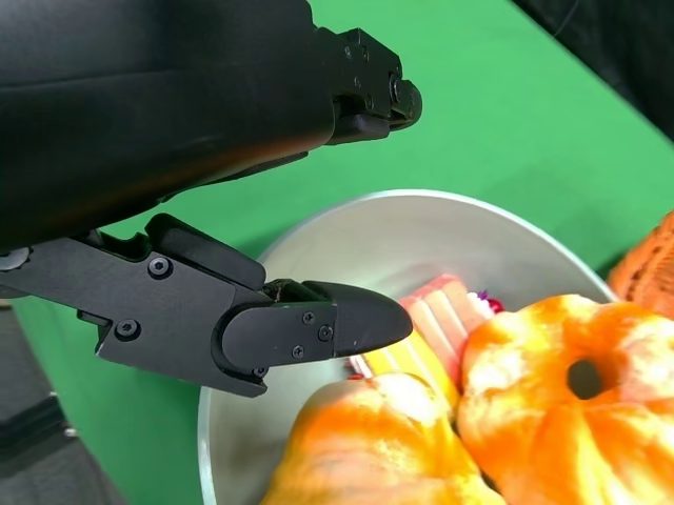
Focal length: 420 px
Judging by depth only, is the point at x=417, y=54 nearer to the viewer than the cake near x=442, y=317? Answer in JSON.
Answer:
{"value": false}
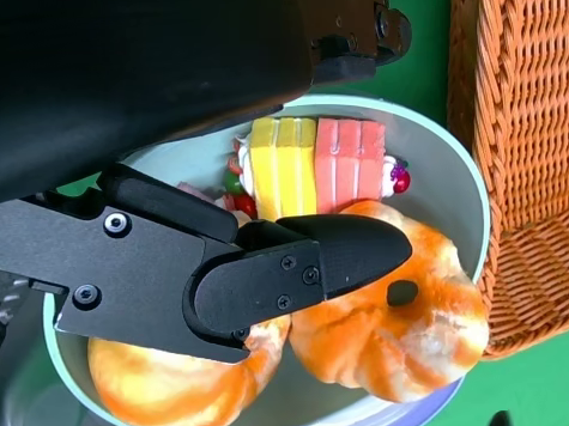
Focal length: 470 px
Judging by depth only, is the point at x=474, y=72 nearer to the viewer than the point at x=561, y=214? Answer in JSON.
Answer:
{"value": true}
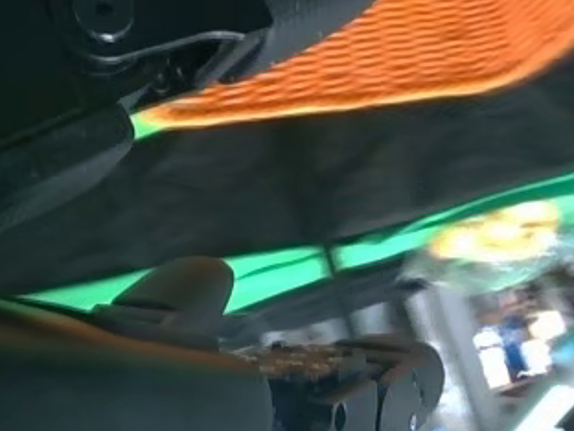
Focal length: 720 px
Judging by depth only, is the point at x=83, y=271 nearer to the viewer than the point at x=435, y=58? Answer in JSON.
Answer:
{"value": false}
